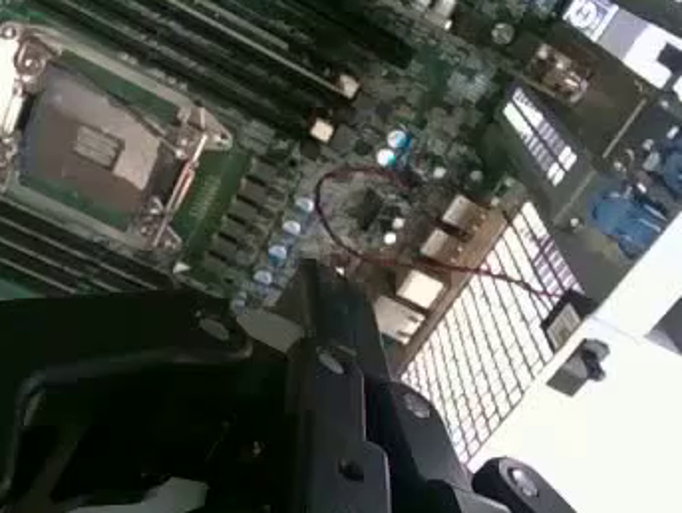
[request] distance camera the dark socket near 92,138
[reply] 0.34 meters
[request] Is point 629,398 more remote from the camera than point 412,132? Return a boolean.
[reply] True
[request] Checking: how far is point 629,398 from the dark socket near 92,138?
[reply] 0.32 meters
